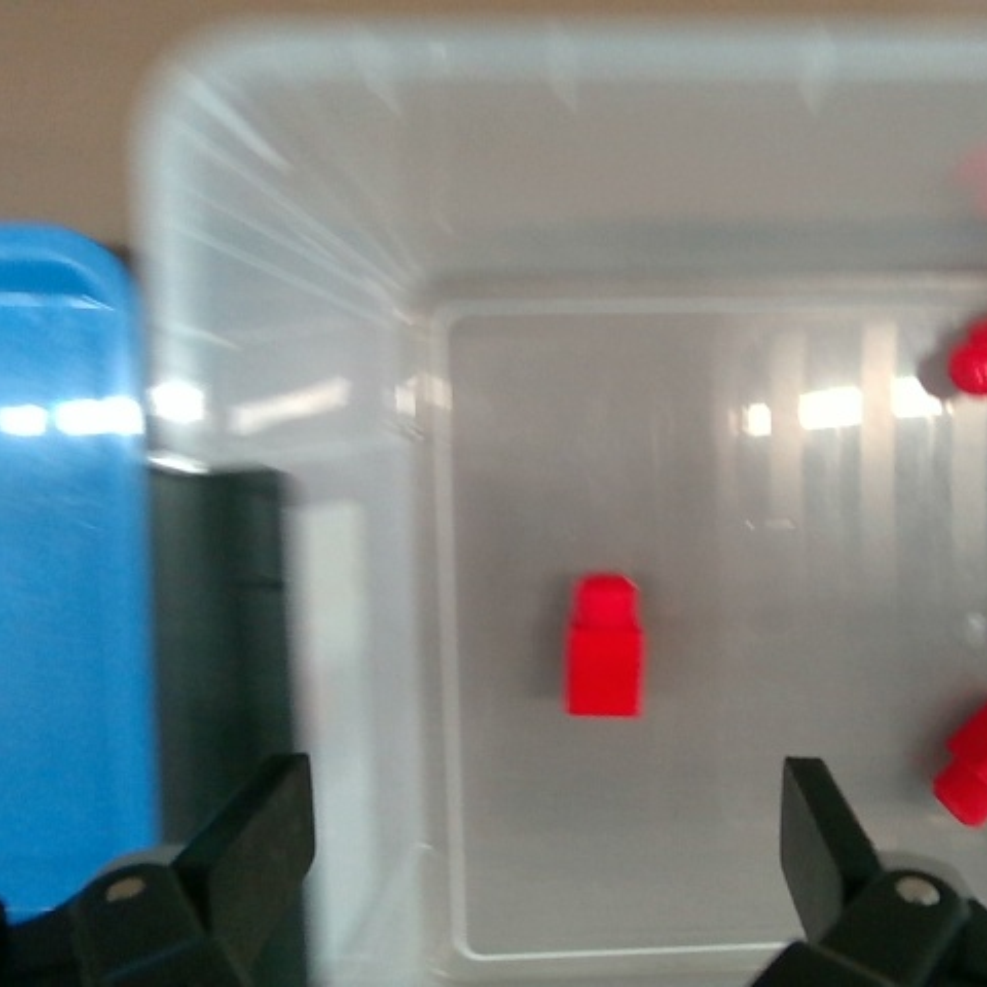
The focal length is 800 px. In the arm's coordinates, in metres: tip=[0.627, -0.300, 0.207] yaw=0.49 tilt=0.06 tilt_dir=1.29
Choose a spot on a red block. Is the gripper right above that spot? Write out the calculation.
Red block: pixel (603, 644)
Spot straight below the gripper: (556, 616)
Gap right in the picture ~ 0.020 m
Gap up in the picture ~ -0.005 m
Picture right, in the arm's axes = (cos(yaw), sin(yaw)) = (cos(0.49), sin(0.49)) = (0.882, 0.471)
Picture up, in the arm's axes = (-sin(yaw), cos(yaw)) = (-0.471, 0.882)
Move = gap right * picture right + gap up * picture up = 0.020 * (0.882, 0.471) + (-0.005) * (-0.471, 0.882) = (0.020, 0.005) m
Target = tip + move = (0.627, -0.300) + (0.020, 0.005) = (0.647, -0.295) m
Distance to move = sqrt(0.020**2 + 0.005**2) = 0.021 m
Lined up (within 0.02 m)? 0.021 >= 0.02, so no
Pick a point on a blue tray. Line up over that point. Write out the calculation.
Blue tray: pixel (23, 576)
Spot straight below the gripper: (556, 616)
Gap right in the picture ~ -0.241 m
Gap up in the picture ~ 0.024 m
Picture right, in the arm's axes = (cos(yaw), sin(yaw)) = (cos(0.49), sin(0.49)) = (0.882, 0.471)
Picture up, in the arm's axes = (-sin(yaw), cos(yaw)) = (-0.471, 0.882)
Move = gap right * picture right + gap up * picture up = -0.241 * (0.882, 0.471) + 0.024 * (-0.471, 0.882) = (-0.224, -0.092) m
Target = tip + move = (0.627, -0.300) + (-0.224, -0.092) = (0.403, -0.392) m
Distance to move = sqrt((-0.224)**2 + (-0.092)**2) = 0.242 m
Lined up already (within 0.02 m)? 0.242 >= 0.02, so no
